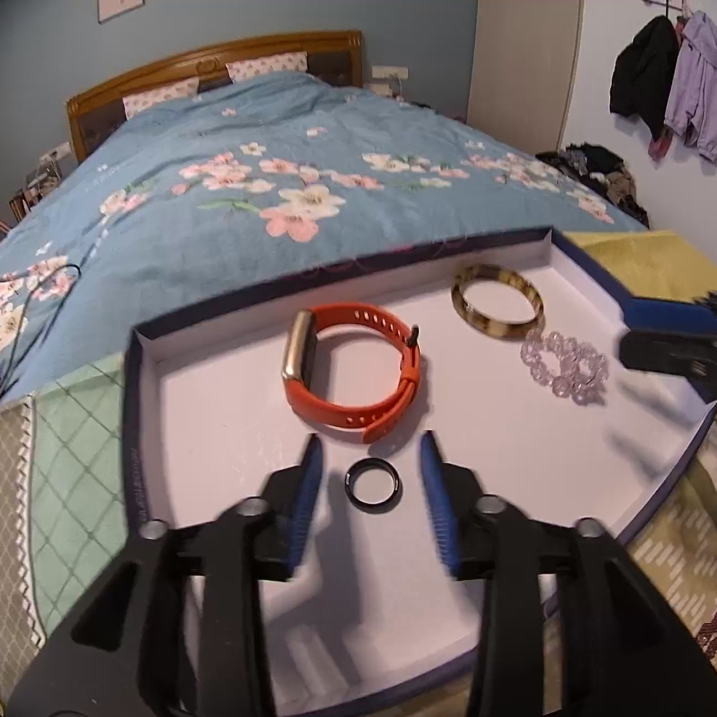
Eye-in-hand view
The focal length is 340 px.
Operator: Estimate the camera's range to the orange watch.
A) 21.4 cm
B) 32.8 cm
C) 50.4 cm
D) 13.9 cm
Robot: D
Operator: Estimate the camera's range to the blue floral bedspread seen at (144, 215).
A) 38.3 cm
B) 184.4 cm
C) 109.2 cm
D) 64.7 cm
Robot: A
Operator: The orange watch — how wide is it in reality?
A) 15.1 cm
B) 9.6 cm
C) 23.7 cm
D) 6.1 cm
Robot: D
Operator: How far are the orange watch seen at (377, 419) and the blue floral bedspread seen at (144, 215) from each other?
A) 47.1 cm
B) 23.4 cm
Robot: A
